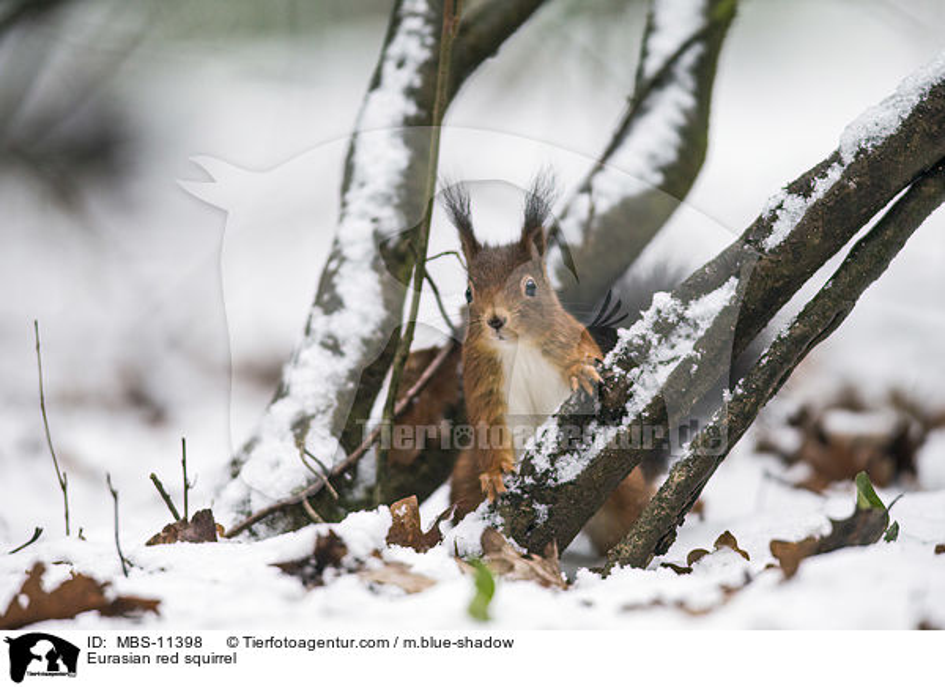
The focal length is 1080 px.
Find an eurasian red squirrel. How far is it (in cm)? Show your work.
Position in the image: (520, 363)
Endpoints: (460, 186), (602, 552)
Size in the image = √((602 − 460)² + (552 − 186)²) = 393 px
Physical size ≈ 19.0 cm
Depth = focal length × physical size ÷ size in the image = 1080 × 19.0 ÷ 393 = 52.2 cm
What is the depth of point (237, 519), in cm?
54.7
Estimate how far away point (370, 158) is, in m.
0.547
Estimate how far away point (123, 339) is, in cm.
64.4
